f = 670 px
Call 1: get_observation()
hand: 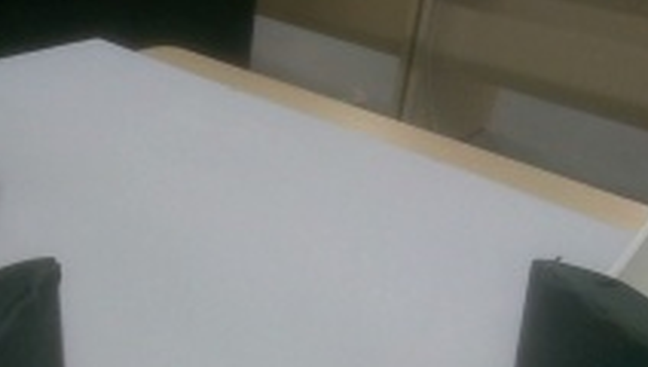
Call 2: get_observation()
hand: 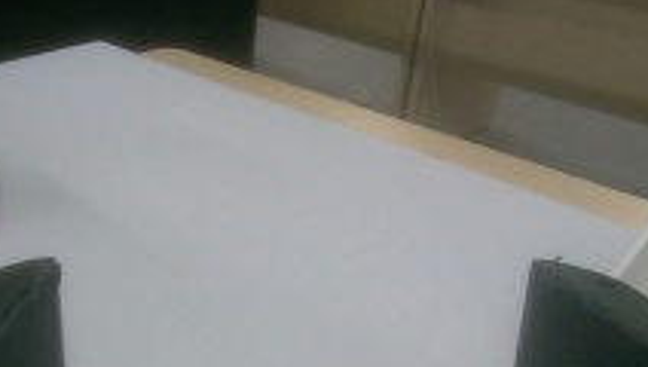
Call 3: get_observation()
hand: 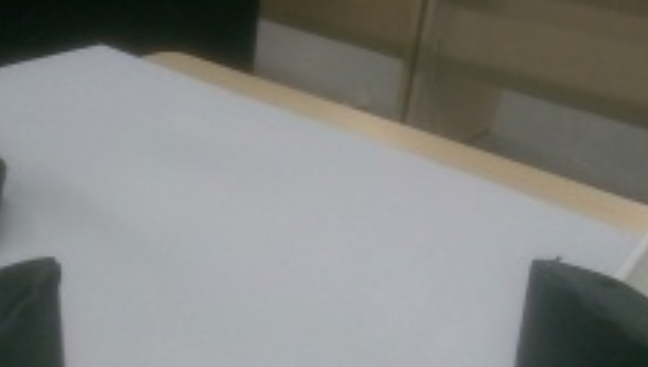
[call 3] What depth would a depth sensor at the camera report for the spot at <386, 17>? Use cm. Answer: 190
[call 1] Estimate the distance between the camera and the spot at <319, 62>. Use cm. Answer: 208
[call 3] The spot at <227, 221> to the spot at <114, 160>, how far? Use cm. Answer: 11
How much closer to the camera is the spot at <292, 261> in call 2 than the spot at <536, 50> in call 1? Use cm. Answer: 135
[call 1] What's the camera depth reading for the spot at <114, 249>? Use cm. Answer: 35
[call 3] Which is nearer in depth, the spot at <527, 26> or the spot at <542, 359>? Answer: spot at <542, 359>
